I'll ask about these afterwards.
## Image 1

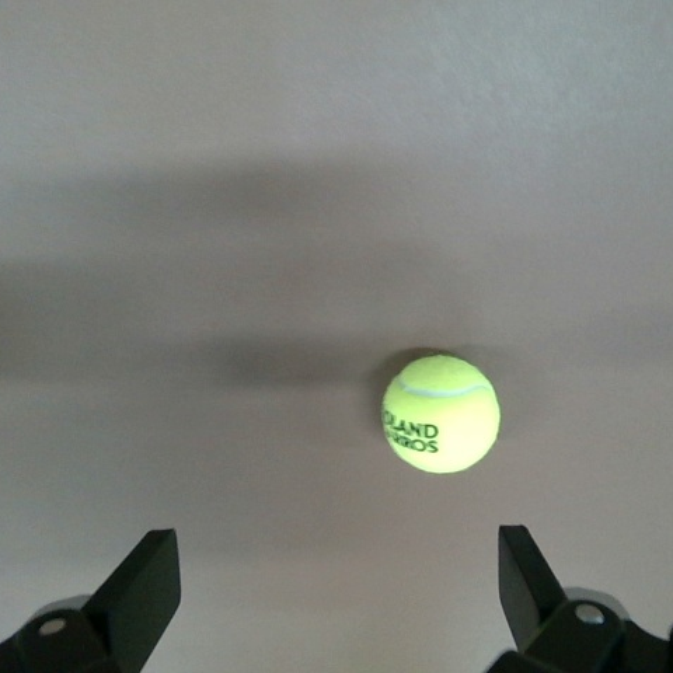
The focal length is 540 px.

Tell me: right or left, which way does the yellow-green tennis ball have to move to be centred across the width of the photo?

Left.

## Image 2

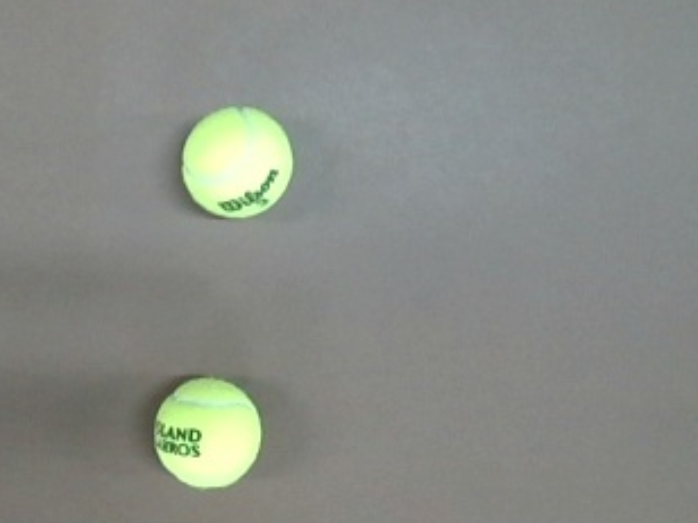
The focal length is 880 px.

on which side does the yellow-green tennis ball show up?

Left.

